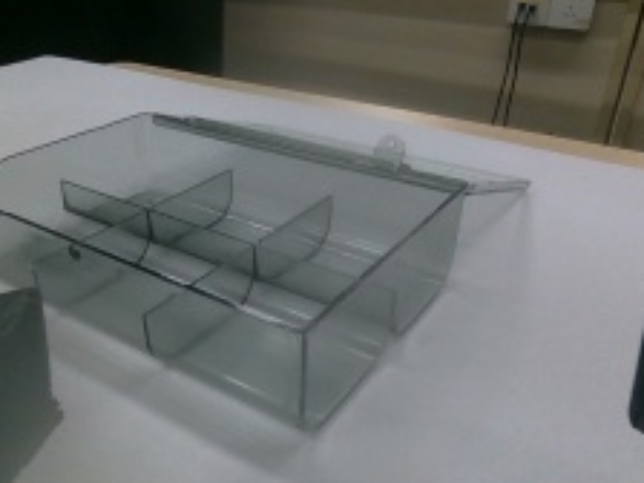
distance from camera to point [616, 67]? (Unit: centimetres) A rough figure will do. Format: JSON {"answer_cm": 136}
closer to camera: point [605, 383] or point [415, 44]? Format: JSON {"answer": "point [605, 383]"}
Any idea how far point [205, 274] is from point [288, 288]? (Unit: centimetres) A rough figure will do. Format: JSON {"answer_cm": 4}
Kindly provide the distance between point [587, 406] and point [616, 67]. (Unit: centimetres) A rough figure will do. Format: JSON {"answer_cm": 133}
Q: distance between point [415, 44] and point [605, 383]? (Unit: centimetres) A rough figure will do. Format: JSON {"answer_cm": 140}
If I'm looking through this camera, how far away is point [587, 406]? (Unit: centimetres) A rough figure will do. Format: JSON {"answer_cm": 21}
